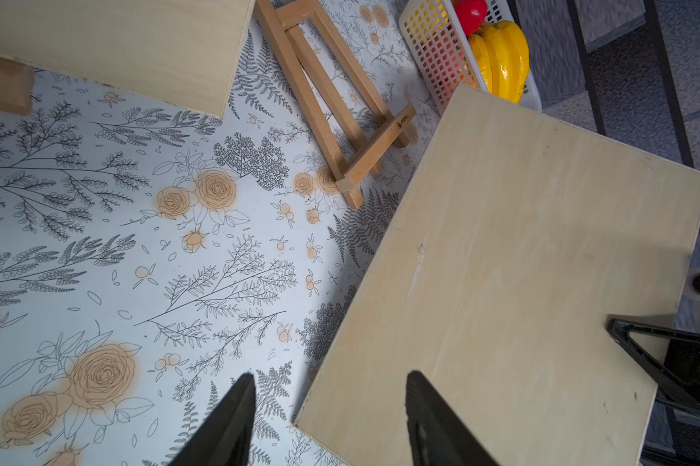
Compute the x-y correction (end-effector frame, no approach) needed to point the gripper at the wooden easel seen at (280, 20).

The offset is 6.0 cm to the left and 15.8 cm up.

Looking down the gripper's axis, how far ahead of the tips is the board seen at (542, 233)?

20.6 cm or so.

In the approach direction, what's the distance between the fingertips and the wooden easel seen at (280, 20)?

35.3 cm along the approach axis.

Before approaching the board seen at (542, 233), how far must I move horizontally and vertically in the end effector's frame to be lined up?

To center the board seen at (542, 233) on the tool axis, the gripper moves 24.2 cm to the right and 5.1 cm down.

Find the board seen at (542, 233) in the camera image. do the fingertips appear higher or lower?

In the camera image, the fingertips appear lower than the board seen at (542, 233).

